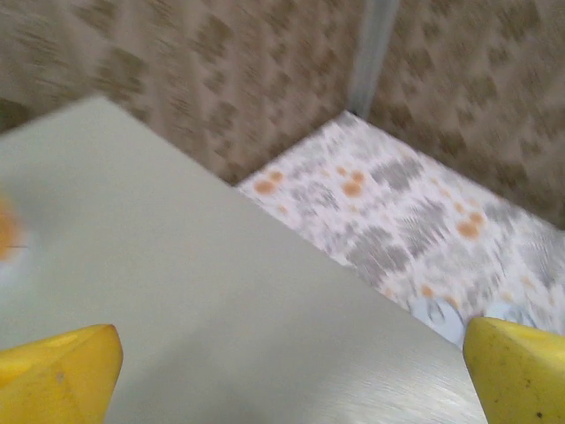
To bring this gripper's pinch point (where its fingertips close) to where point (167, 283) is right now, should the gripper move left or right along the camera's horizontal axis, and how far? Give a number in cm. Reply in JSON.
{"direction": "left", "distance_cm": 6.8}

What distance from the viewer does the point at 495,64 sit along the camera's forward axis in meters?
0.648

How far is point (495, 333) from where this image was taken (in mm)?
81

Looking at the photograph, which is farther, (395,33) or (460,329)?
(395,33)

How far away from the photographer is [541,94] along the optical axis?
621mm

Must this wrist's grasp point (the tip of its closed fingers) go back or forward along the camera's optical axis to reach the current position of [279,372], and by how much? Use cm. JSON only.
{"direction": "forward", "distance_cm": 7.2}

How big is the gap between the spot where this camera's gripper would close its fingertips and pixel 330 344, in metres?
0.090

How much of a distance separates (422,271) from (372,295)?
1.513ft

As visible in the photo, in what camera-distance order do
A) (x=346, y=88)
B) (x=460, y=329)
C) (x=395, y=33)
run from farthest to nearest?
(x=346, y=88), (x=395, y=33), (x=460, y=329)

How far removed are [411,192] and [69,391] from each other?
727 mm

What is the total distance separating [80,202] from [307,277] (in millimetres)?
155

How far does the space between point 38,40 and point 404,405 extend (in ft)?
1.438

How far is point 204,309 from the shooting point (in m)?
0.183

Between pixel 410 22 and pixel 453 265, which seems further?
pixel 410 22

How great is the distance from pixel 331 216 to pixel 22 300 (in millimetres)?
545

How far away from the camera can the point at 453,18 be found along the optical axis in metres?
0.655

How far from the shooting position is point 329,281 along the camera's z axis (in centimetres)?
19.7

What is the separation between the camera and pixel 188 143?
56.8 cm

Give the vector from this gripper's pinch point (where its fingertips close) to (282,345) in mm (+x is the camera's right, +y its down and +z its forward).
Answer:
(-3, 33, 80)

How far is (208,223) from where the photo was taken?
21.7 cm

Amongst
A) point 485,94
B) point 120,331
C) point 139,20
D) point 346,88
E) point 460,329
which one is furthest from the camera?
point 346,88

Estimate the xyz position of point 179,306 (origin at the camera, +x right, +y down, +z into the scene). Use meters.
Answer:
(-0.057, 0.050, 0.183)

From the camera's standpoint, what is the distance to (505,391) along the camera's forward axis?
0.078 meters

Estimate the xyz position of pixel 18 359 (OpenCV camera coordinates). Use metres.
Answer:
(-0.057, 0.031, 0.073)

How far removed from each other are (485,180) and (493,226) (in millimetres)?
162

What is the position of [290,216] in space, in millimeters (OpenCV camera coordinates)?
(10, 8, 668)

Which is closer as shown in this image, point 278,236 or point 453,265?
point 278,236
